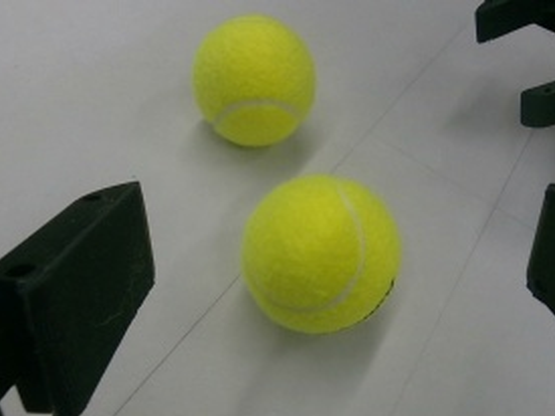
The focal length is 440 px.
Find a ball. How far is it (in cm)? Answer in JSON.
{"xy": [319, 253], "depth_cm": 15.6}
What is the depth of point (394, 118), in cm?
30.0
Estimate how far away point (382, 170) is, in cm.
26.9
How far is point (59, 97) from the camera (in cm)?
25.0
